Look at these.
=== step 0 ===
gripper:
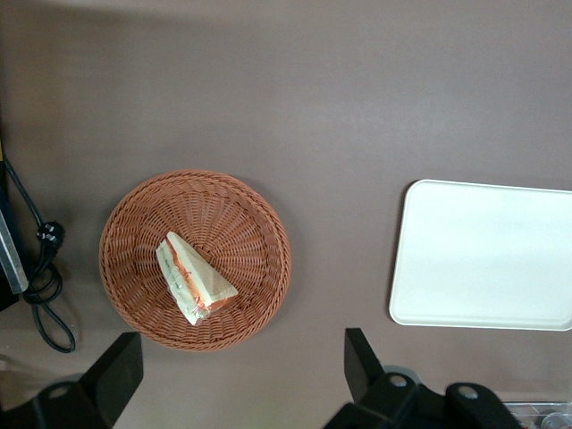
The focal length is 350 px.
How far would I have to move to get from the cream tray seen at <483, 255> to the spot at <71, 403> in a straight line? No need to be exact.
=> 26in.
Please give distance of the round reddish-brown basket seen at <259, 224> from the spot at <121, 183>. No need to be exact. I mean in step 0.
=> 9in.
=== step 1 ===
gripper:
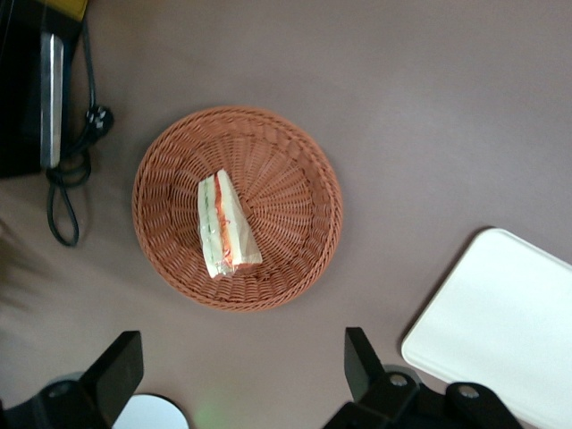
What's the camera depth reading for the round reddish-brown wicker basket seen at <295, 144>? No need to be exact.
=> 18in.
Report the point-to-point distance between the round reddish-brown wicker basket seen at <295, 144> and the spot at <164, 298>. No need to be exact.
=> 13in.
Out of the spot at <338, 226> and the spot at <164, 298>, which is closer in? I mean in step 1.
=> The spot at <338, 226>.
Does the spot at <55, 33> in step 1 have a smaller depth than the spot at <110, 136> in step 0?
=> Yep.
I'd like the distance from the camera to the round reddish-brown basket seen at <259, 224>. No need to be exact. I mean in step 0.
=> 22in.
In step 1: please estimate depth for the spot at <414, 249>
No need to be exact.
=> 21in.
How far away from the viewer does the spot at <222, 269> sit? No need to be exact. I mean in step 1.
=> 17in.
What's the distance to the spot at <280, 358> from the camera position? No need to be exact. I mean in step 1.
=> 24in.
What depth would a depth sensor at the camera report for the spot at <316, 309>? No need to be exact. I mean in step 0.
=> 25in.
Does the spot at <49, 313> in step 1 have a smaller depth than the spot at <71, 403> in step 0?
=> Nope.
